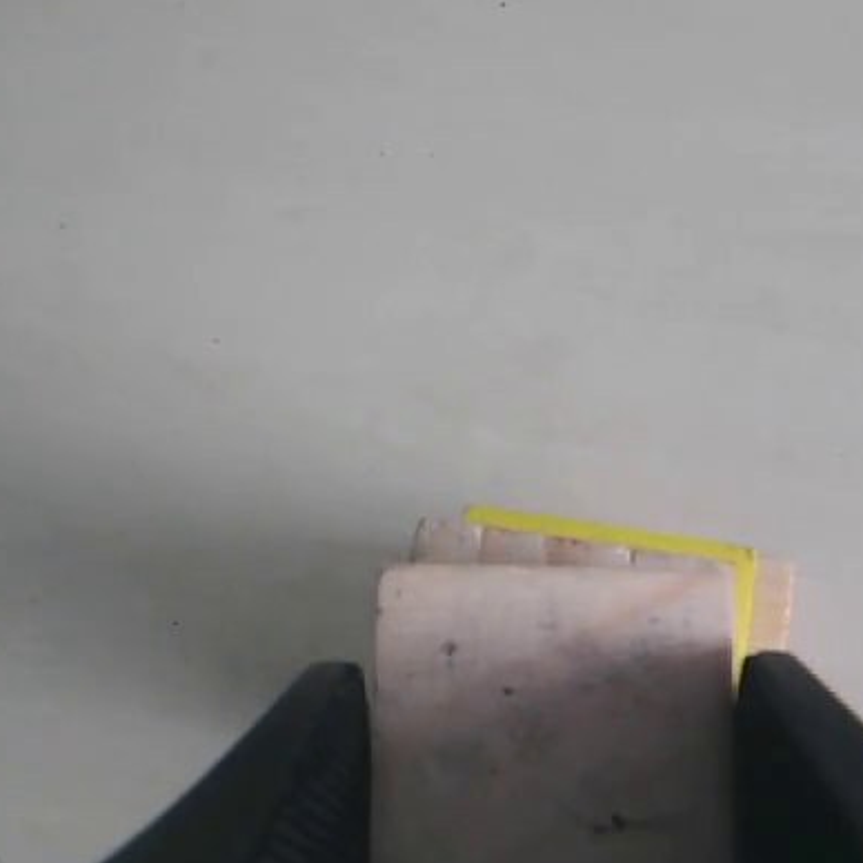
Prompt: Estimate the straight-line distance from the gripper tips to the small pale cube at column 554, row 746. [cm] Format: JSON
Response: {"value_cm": 0.4}

